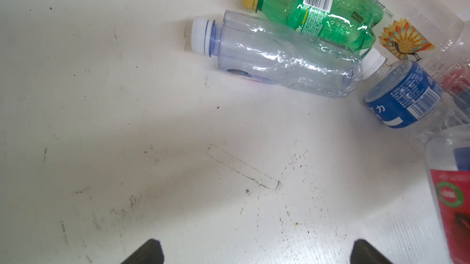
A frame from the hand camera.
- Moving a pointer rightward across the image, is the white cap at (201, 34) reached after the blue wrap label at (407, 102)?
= no
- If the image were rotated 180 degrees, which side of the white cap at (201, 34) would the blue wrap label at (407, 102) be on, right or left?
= left
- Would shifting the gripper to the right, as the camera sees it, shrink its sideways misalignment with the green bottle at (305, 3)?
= yes
